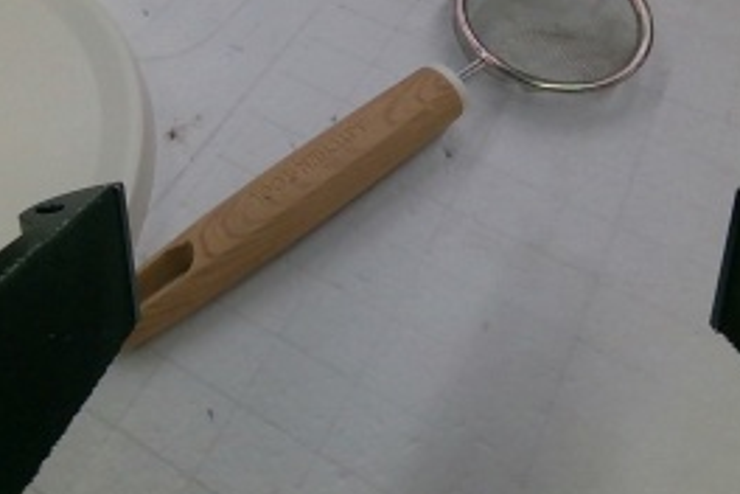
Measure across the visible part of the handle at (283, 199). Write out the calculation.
True span ≈ 2.1 cm
Endpoints: (264, 172), (307, 231)
Apparent span = √((307 − 264)² + (231 − 172)²) = 73 px
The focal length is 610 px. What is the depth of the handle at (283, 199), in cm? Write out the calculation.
Depth = focal length × true span ÷ apparent span = 610 × 2.1 ÷ 73 = 17.5 cm
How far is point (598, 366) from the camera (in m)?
0.164
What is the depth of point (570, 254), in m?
0.182
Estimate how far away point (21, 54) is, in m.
0.201
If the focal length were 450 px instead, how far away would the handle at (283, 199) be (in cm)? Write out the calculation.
Depth = focal length × true span ÷ apparent span = 450 × 2.1 ÷ 73 = 12.9 cm
